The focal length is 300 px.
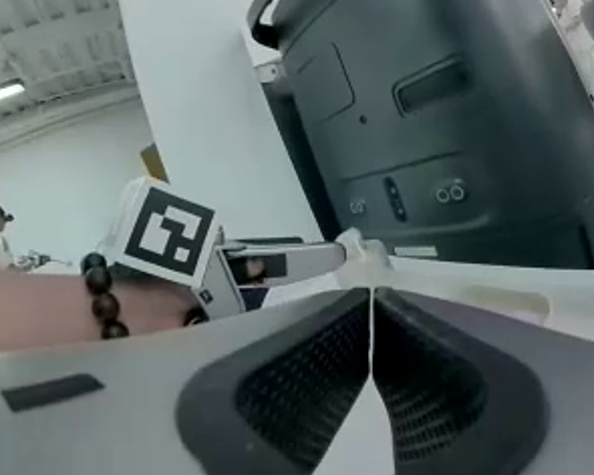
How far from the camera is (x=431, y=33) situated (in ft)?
1.016

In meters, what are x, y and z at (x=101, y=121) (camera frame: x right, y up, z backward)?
(-2.451, 1.236, -3.425)

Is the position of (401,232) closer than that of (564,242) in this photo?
No

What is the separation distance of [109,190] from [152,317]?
401.9 centimetres

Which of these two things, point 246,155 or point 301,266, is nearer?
point 301,266

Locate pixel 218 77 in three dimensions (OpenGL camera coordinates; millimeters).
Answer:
(-177, 317, -582)

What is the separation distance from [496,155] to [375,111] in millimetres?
204

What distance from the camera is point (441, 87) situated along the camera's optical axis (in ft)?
1.111

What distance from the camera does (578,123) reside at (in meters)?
0.324

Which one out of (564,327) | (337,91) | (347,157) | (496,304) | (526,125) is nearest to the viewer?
(564,327)

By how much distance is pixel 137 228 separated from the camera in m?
0.214

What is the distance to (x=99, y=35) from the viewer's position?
2345 mm

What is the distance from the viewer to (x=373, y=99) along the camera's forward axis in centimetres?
43.6

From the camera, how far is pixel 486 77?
0.970 feet

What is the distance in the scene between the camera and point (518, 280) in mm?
230

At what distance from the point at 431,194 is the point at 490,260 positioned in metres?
0.139

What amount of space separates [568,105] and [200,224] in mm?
515

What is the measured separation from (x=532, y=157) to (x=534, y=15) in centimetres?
24.7

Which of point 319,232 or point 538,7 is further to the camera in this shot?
point 319,232

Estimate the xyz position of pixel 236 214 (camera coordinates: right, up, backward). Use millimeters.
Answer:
(-121, 44, -630)

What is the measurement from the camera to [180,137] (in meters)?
0.579

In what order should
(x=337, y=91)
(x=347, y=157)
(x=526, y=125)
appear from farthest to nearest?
1. (x=347, y=157)
2. (x=337, y=91)
3. (x=526, y=125)

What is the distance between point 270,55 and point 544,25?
822 mm
